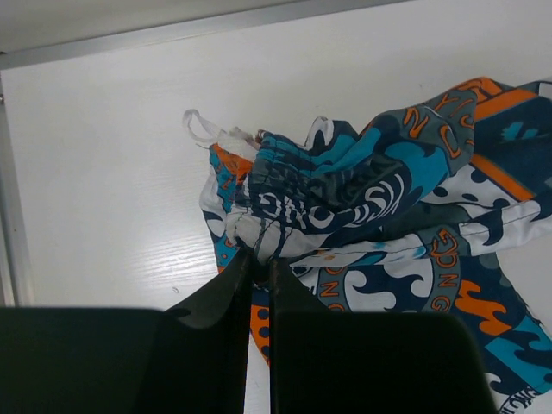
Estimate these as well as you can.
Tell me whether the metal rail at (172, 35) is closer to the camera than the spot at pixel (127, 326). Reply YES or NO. NO.
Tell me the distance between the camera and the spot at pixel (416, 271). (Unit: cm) Around 36.6 cm.
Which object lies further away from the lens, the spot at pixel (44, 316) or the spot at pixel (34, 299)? The spot at pixel (34, 299).
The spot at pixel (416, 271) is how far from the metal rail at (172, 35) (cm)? Around 38.8 cm.
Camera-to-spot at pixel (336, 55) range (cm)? Around 39.8 cm.
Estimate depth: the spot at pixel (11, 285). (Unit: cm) Around 39.7 cm.
